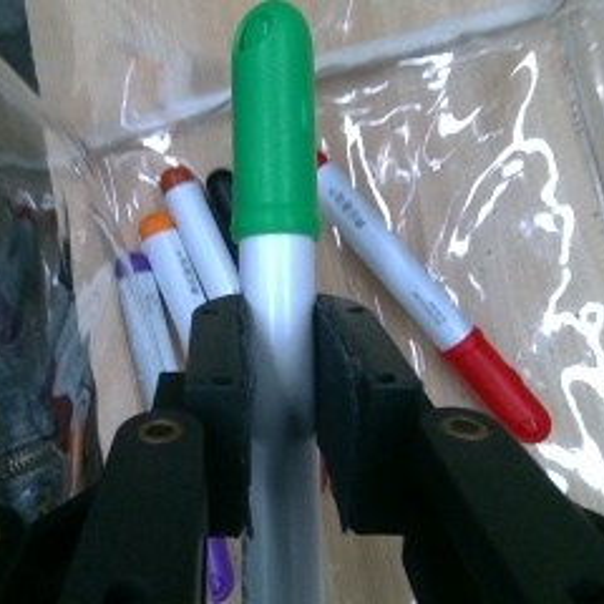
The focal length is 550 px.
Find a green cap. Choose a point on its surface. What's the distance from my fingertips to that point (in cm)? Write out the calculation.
Where the fingertips would meet: at (273, 333), depth ≈ 11.2 cm
Green cap: at (273, 122), depth ≈ 11.0 cm
Ahead = object depth - fingertip depth = 11.0 - 11.2 = -0.2 cm
Right of the fingertips ≈ 0.0 cm
Down from the fingertips ≈ -4.3 cm
Distance = √(ahead² + right² + down²) = √((-0.2)² + 0.0² + (-4.3)²) = 4.3 cm
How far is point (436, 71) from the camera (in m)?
0.216
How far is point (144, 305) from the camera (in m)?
0.211
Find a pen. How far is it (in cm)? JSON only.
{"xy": [464, 346], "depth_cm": 19.6}
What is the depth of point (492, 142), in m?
0.213
